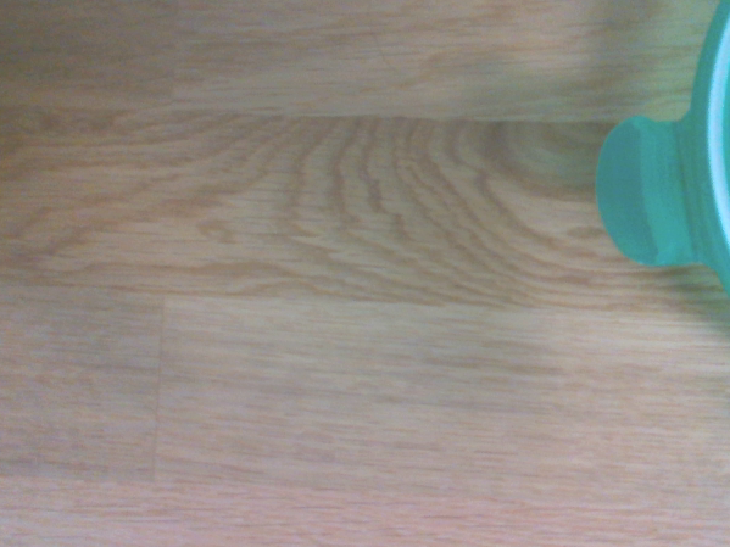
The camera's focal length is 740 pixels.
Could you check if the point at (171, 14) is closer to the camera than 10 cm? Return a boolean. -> false
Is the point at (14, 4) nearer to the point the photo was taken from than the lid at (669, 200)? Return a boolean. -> false
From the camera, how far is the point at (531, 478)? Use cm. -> 19.0 cm
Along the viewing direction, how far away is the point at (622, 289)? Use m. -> 0.192 m
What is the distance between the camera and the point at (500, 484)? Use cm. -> 19.1 cm
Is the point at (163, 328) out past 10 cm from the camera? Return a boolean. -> true
